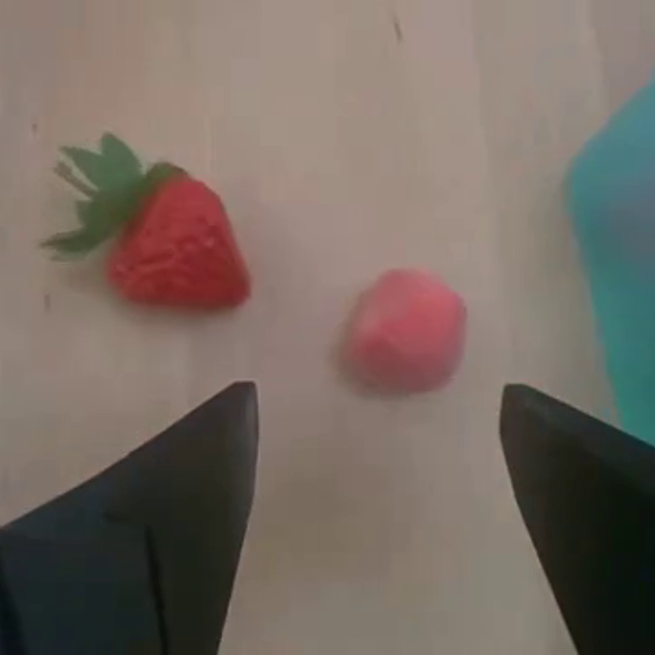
I need to move sideways to line up with the red strawberry located at 175,257, and the move is 4 centimeters to the left.
In the plane perpendicular to the gripper's axis, the tool must move to align with the pink fruit located at 404,335 by 1 centimeter to the right and 0 centimeters up.
Projected onto the approach axis, the distance from the fingertips to the red strawberry located at 175,257 comes to 3 centimeters.
Measured along the approach axis, the fingertips are short of the pink fruit located at 404,335 by 4 centimeters.
